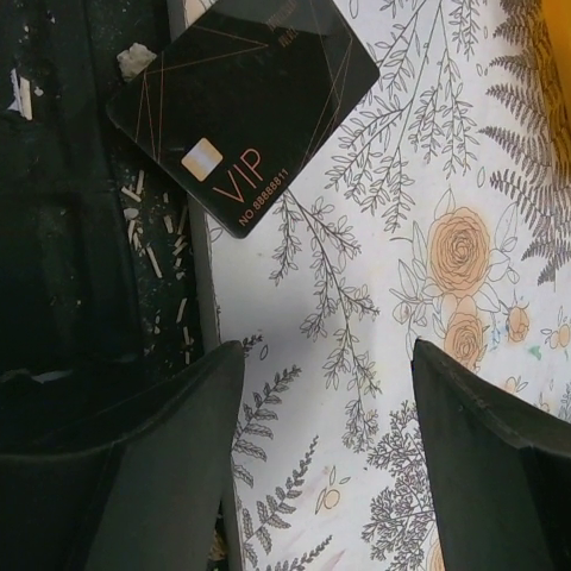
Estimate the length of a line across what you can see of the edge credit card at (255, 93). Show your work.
Actual span ≈ 5.3 cm
Endpoints: (187, 29), (316, 150)
Span in pixels = √((316 - 187)² + (150 - 29)²) = 177 px
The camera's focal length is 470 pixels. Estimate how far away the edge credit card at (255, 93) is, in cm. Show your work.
Distance from the camera = focal length · actual span / span in pixels = 470 · 5.3 / 177 = 14.1 cm
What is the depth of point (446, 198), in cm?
20.0
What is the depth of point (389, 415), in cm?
19.4
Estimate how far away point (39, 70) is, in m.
0.122
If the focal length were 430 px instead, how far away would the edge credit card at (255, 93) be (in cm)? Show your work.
Distance from the camera = focal length · actual span / span in pixels = 430 · 5.3 / 177 = 12.9 cm
